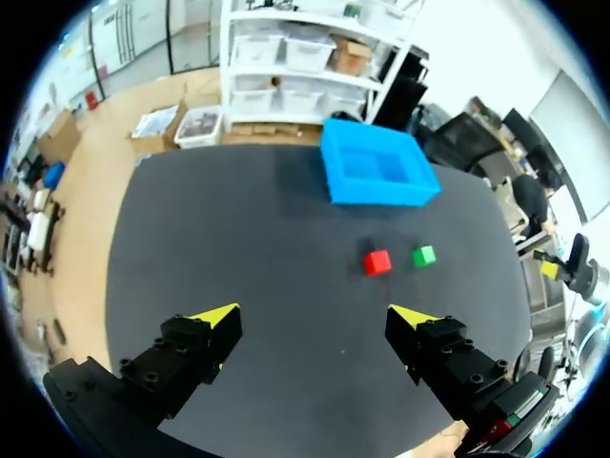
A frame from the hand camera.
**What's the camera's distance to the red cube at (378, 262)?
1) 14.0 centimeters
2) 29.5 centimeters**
2)

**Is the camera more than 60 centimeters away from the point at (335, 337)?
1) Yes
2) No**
2)

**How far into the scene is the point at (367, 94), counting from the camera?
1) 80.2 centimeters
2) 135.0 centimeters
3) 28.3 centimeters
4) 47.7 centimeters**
2)

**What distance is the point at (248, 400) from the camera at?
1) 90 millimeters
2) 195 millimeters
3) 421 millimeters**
2)

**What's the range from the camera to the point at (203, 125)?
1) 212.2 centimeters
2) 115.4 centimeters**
2)

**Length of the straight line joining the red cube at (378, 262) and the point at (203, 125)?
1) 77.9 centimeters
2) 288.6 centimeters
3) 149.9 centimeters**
3)

